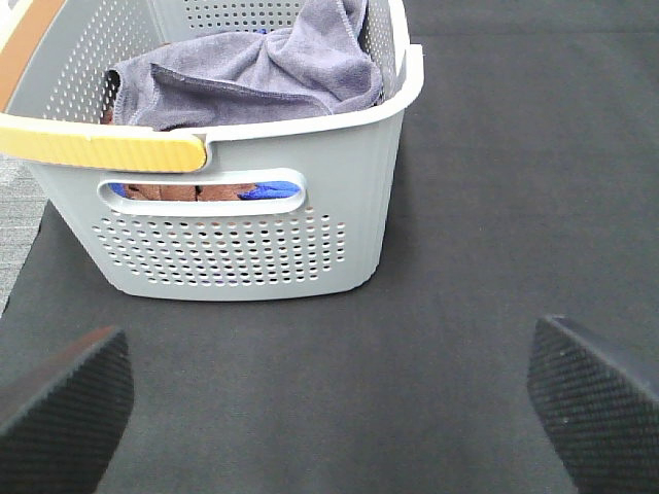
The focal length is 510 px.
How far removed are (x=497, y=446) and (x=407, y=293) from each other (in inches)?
5.09

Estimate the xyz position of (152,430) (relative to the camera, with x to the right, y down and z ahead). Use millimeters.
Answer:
(-121, 143, 355)

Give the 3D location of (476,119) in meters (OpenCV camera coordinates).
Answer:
(0.164, -0.116, 0.564)

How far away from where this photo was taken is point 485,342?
0.39 metres

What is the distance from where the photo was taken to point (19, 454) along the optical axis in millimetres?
79

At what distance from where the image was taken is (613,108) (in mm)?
569

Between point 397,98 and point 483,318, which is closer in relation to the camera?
point 397,98

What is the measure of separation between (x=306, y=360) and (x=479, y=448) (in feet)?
0.44

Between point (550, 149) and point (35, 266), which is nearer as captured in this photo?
point (35, 266)

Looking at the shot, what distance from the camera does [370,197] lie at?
1.076 feet

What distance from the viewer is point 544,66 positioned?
0.62m

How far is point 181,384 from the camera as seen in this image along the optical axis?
1.235 ft

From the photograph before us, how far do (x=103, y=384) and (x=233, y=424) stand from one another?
27.3 centimetres

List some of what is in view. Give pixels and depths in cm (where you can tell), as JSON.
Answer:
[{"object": "towel", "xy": [263, 62], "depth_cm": 50.3}, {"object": "blue cloth", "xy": [273, 189]}, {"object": "brown cloth", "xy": [170, 191], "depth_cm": 41.8}, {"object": "grey perforated basket", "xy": [238, 252], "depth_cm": 35.4}, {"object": "yellow strip", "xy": [104, 149], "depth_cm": 26.7}]

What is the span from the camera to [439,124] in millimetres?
561

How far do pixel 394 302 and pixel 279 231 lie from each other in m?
0.13

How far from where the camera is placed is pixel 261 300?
420 mm
